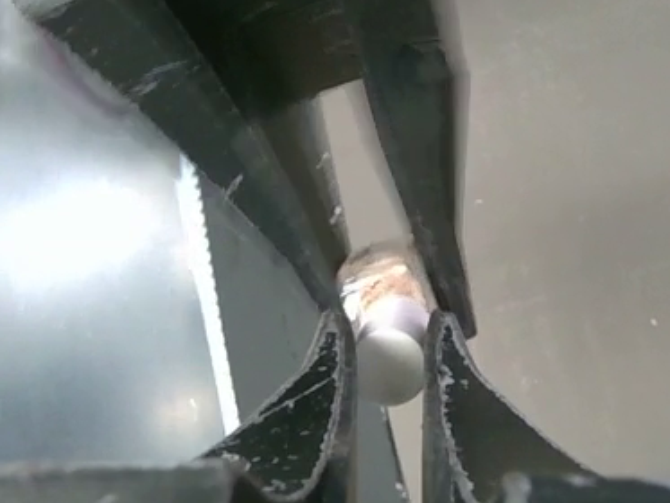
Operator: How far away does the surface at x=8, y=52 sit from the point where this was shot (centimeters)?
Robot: Its depth is about 69.9 centimeters.
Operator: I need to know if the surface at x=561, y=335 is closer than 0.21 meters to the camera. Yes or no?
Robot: no
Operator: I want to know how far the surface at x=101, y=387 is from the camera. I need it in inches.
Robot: It's 23.8 inches away.
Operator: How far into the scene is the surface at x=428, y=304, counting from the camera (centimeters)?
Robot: 16.0 centimeters.
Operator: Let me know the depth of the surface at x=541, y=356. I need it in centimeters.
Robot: I'd say 45.9 centimeters.
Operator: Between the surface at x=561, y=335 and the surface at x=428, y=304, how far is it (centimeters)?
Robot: About 32.4 centimeters, straight-line.
